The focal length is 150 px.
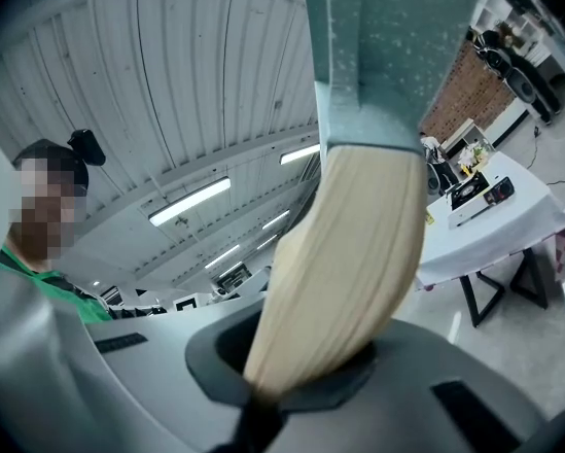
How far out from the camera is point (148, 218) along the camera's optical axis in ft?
5.358

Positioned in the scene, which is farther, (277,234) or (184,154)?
(277,234)

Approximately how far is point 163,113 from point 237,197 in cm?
233.8

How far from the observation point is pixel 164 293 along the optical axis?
375.0cm

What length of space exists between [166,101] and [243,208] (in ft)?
9.934

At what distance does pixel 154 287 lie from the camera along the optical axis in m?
3.560

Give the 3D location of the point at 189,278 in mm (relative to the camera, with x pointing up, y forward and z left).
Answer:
(-1644, 4397, 2898)

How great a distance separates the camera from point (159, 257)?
2987 millimetres

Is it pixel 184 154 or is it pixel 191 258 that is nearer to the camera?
pixel 184 154

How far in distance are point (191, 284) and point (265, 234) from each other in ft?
9.720

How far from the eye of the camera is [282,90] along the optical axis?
1.755m

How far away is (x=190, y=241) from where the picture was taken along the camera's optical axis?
3.375 meters

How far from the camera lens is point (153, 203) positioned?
1893 mm

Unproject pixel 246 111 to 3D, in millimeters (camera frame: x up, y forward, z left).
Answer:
(1520, 1754, 491)

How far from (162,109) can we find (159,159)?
0.602 metres

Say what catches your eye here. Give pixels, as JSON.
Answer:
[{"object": "pan", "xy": [394, 40]}, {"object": "handle", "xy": [341, 267]}]

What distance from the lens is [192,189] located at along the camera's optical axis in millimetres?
2287

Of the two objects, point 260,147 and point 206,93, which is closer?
point 206,93
